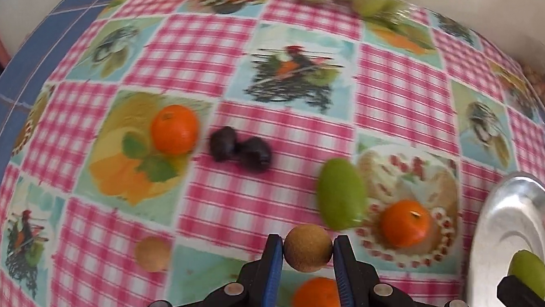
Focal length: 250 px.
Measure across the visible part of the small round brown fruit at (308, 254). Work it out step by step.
Actual size ≈ 2.5 cm
Endpoints: (308, 223), (308, 272)
Apparent size = 272 − 223 = 49 px
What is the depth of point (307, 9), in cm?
27.5
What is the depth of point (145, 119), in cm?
19.3
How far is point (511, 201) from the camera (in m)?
0.217
